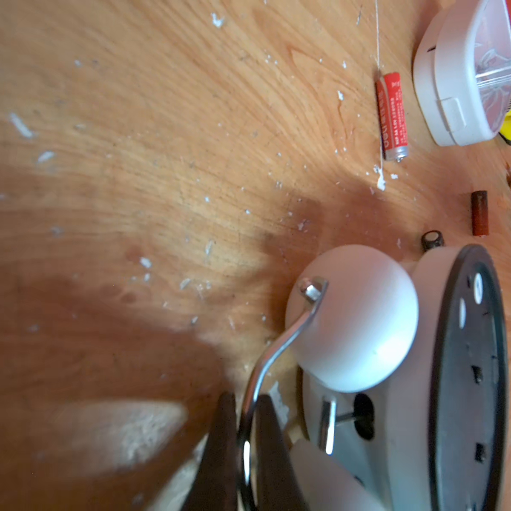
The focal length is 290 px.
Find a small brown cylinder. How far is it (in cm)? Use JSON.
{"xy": [480, 196], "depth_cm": 32.4}
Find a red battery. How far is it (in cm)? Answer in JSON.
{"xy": [389, 89], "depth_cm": 17.5}
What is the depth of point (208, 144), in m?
0.099
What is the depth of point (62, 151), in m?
0.071
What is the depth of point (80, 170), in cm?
7.3
